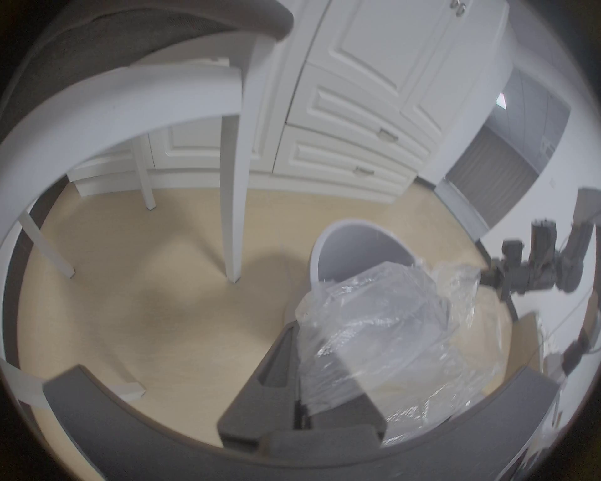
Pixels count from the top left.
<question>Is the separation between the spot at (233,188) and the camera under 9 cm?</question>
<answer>no</answer>
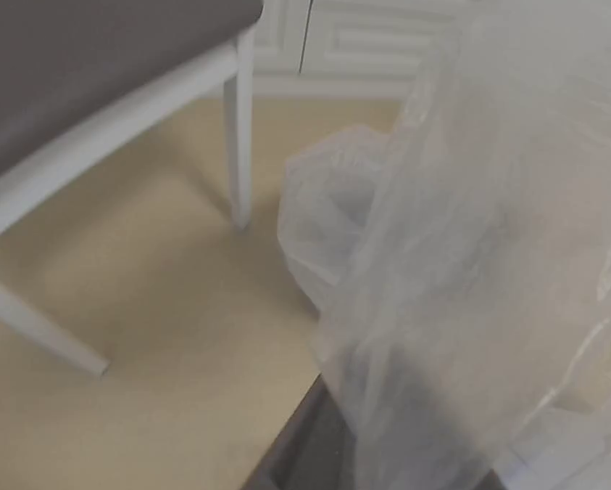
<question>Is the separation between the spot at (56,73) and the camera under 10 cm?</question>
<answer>no</answer>
